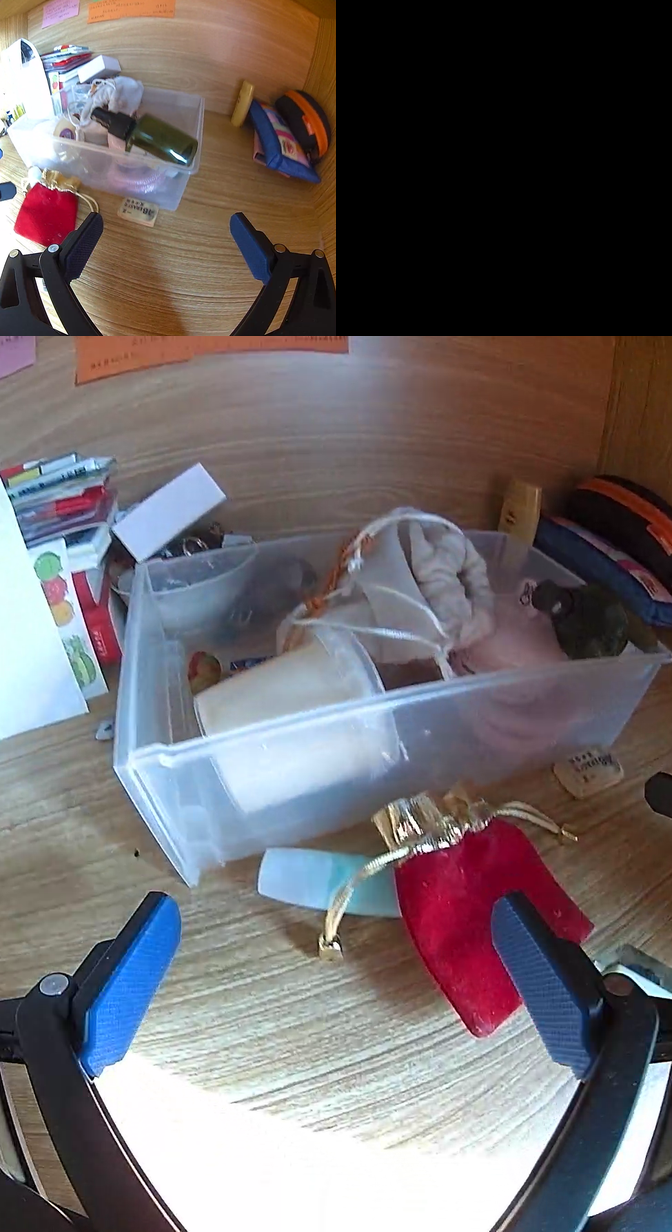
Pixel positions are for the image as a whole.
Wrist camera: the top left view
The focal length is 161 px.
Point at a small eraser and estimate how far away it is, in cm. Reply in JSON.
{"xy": [138, 212], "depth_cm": 16.2}
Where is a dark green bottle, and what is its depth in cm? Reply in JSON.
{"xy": [160, 139], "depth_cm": 11.8}
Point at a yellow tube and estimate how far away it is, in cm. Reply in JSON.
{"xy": [242, 103], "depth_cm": 27.2}
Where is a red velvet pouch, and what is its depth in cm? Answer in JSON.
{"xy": [45, 213], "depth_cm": 13.6}
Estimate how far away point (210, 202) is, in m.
0.186
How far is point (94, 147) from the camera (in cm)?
12.6
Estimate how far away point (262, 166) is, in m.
0.239
